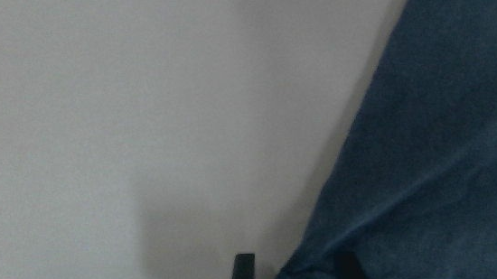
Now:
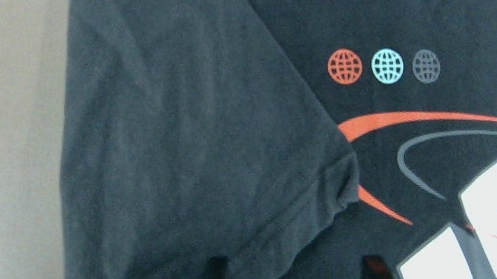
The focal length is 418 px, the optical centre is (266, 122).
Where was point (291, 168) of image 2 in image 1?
out of view
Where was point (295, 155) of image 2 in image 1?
out of view
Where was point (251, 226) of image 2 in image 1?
out of view
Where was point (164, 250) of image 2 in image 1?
out of view
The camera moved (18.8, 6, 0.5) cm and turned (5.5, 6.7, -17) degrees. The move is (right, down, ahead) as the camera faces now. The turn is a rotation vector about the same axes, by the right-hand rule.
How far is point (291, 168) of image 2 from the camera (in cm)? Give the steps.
Same point in image 1: out of view, so can't triangulate
Depth by eye ≈ 18.6 cm
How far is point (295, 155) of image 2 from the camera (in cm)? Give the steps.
Same point in image 1: out of view, so can't triangulate
Depth by eye ≈ 18.8 cm
